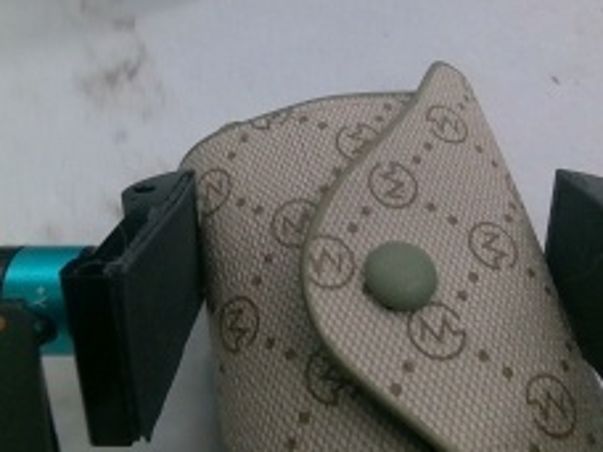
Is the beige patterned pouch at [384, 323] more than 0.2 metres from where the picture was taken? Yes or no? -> no
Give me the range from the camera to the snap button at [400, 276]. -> roughly 0.077 metres
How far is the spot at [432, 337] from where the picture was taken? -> roughly 0.076 metres
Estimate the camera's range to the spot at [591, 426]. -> roughly 0.076 metres
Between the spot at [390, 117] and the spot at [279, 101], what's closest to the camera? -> the spot at [390, 117]
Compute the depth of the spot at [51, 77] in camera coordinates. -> roughly 0.145 metres
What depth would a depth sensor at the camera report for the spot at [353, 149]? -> roughly 0.093 metres
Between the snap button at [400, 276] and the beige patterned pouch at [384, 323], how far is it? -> roughly 0.007 metres
